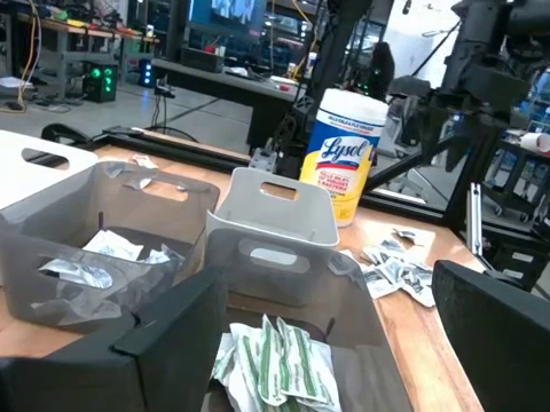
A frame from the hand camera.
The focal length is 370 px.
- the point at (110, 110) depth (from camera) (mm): 3978
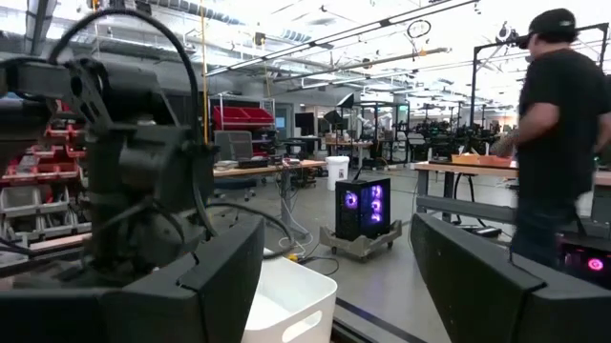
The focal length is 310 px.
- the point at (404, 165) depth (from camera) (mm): 5083
